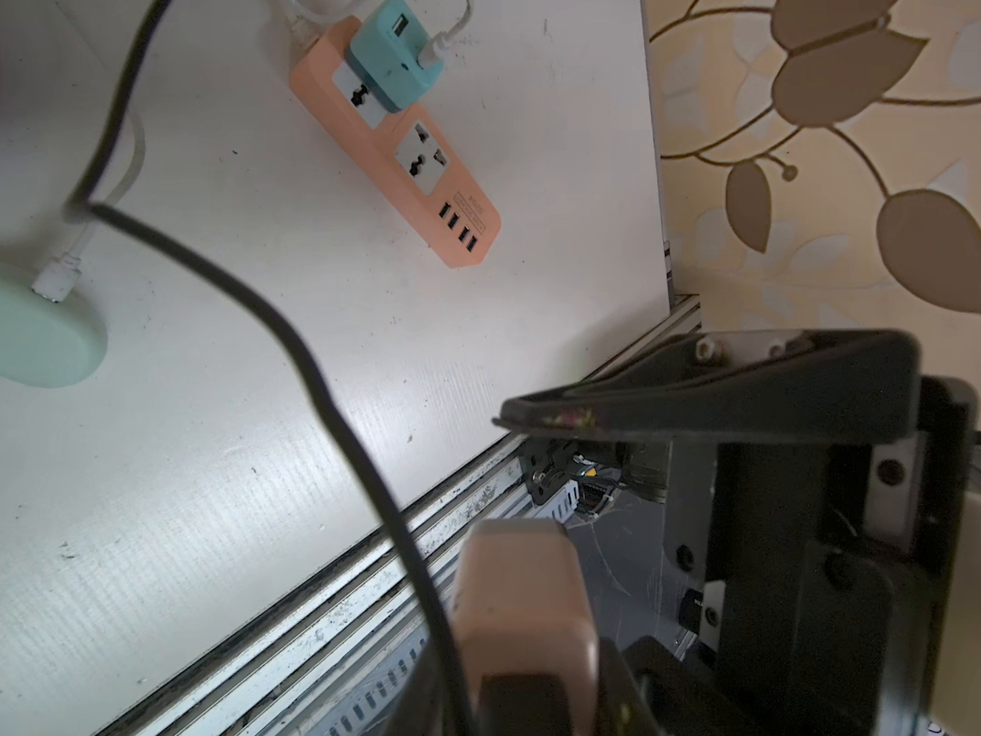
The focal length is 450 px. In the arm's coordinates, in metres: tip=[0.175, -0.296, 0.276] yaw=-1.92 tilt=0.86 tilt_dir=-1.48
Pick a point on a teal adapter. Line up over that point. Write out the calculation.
Teal adapter: at (391, 56)
Going straight down, the gripper lands at: (207, 450)
Error right in the picture ≈ 0.086 m
Error up in the picture ≈ 0.207 m
Picture right, in the arm's axes = (cos(yaw), sin(yaw)) = (cos(-1.92), sin(-1.92)) = (-0.342, -0.940)
Picture up, in the arm's axes = (-sin(yaw), cos(yaw)) = (0.940, -0.342)
Move = error right · picture right + error up · picture up = 0.086 · (-0.342, -0.940) + 0.207 · (0.940, -0.342) = (0.165, -0.152) m
New position = tip + move = (0.175, -0.296) + (0.165, -0.152) = (0.340, -0.448) m
Distance to move = √(0.165² + (-0.152)²) = 0.224 m
Lined up already (within 0.02 m)? 0.224 ≥ 0.02, so no
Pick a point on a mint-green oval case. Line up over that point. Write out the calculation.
Mint-green oval case: at (9, 327)
Going straight down, the gripper lands at: (207, 450)
Error right in the picture ≈ -0.071 m
Error up in the picture ≈ 0.068 m
Picture right, in the arm's axes = (cos(yaw), sin(yaw)) = (cos(-1.92), sin(-1.92)) = (-0.342, -0.940)
Picture up, in the arm's axes = (-sin(yaw), cos(yaw)) = (0.940, -0.342)
Move = error right · picture right + error up · picture up = -0.071 · (-0.342, -0.940) + 0.068 · (0.940, -0.342) = (0.088, 0.043) m
New position = tip + move = (0.175, -0.296) + (0.088, 0.043) = (0.263, -0.253) m
Distance to move = √(0.088² + 0.043²) = 0.098 m
Lined up already (within 0.02 m)? 0.098 ≥ 0.02, so no
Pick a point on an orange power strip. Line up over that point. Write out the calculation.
Orange power strip: at (410, 161)
Going straight down, the gripper lands at: (207, 450)
Error right in the picture ≈ 0.121 m
Error up in the picture ≈ 0.173 m
Picture right, in the arm's axes = (cos(yaw), sin(yaw)) = (cos(-1.92), sin(-1.92)) = (-0.342, -0.940)
Picture up, in the arm's axes = (-sin(yaw), cos(yaw)) = (0.940, -0.342)
Move = error right · picture right + error up · picture up = 0.121 · (-0.342, -0.940) + 0.173 · (0.940, -0.342) = (0.121, -0.173) m
New position = tip + move = (0.175, -0.296) + (0.121, -0.173) = (0.296, -0.469) m
Distance to move = √(0.121² + (-0.173)²) = 0.211 m
Lined up already (within 0.02 m)? 0.211 ≥ 0.02, so no
